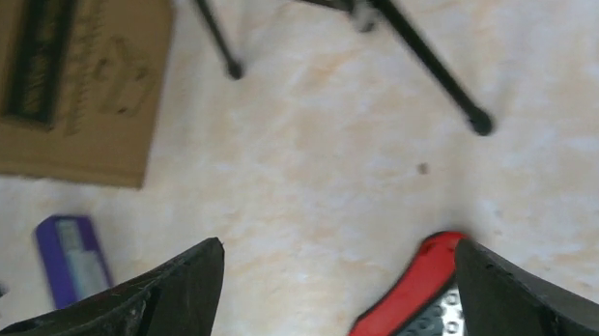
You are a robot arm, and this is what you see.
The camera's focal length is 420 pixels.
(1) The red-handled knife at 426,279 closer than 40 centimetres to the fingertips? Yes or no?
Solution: yes
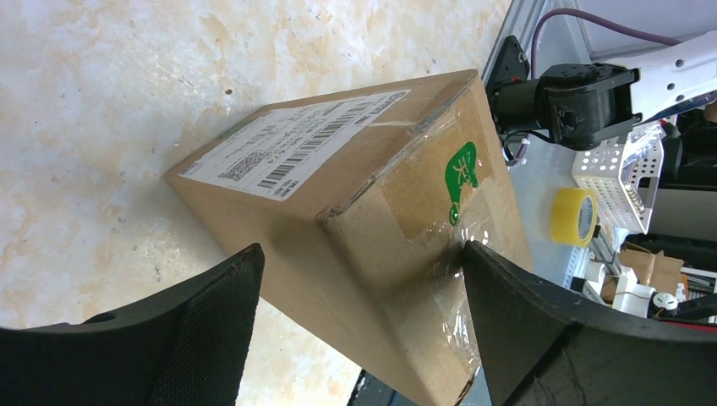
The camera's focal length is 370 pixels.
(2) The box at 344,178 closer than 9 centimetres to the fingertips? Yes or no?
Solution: yes
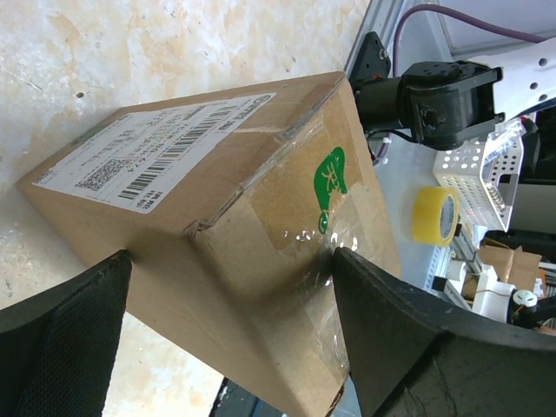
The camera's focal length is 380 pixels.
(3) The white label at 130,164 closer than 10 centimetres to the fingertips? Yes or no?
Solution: yes
